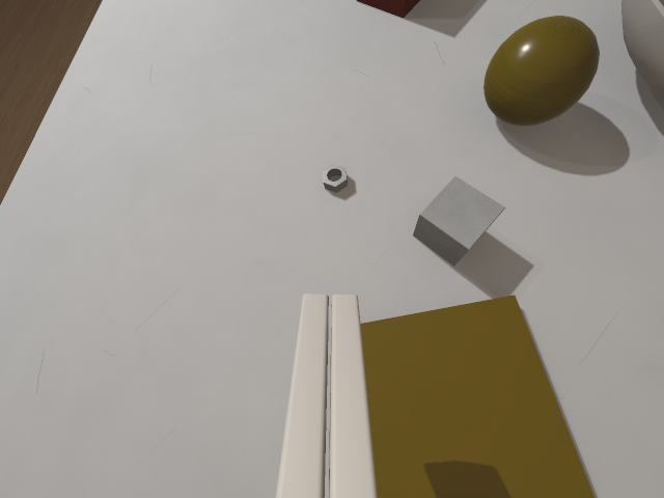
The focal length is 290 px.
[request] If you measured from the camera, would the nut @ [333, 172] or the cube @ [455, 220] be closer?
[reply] the cube
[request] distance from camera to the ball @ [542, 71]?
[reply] roughly 15.5 centimeters
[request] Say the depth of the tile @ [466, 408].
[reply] roughly 14.2 centimeters
